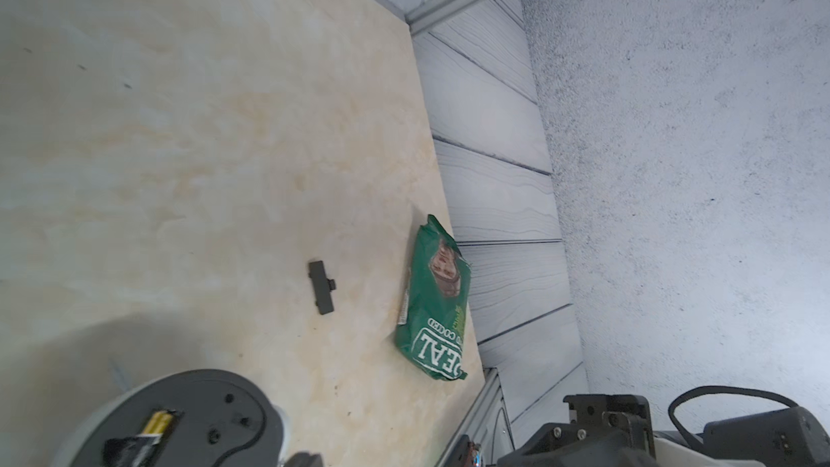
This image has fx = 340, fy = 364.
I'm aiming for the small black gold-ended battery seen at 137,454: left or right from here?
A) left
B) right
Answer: A
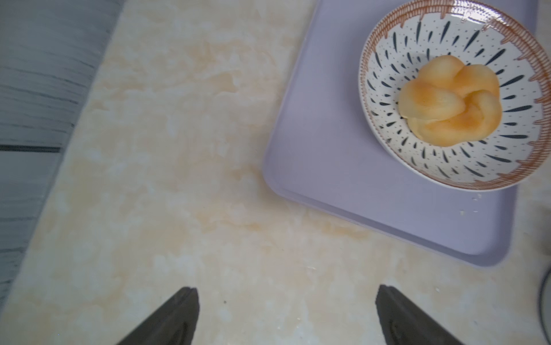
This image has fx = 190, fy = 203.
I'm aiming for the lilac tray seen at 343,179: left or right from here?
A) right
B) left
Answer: A
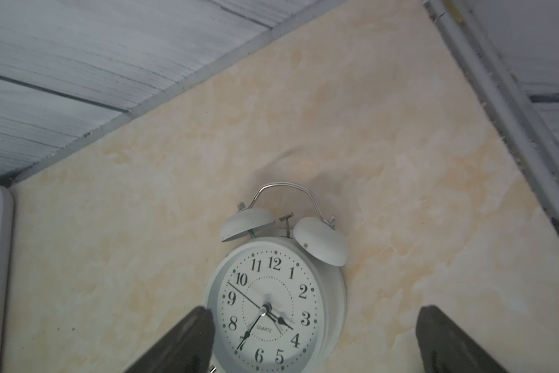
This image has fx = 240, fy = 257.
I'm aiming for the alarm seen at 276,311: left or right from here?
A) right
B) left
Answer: B
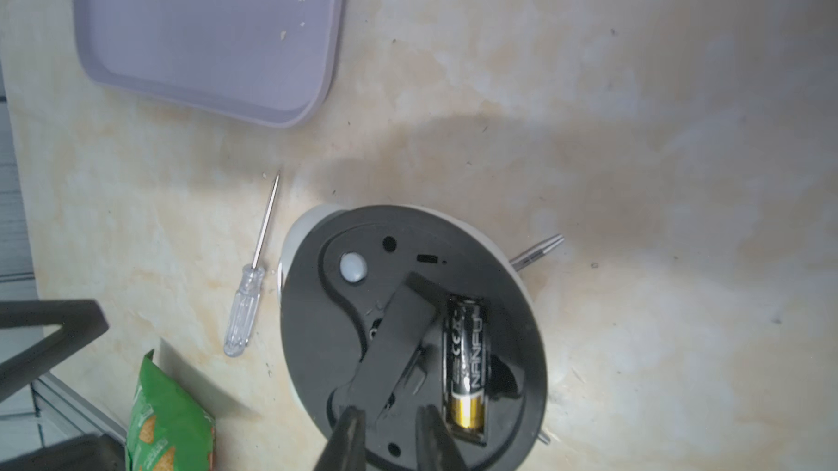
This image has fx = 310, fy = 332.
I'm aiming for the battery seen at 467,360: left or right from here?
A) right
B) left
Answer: A
